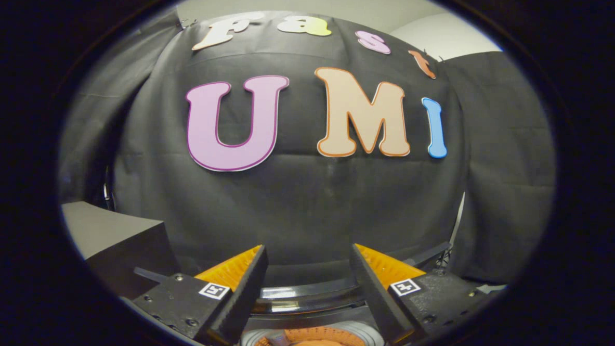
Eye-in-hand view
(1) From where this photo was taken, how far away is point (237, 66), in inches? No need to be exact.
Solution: 15 inches
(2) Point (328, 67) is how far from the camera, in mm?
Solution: 437 millimeters
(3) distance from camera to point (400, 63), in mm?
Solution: 529 millimeters
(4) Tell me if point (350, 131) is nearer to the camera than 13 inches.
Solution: no
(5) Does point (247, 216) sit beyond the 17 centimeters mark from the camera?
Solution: yes
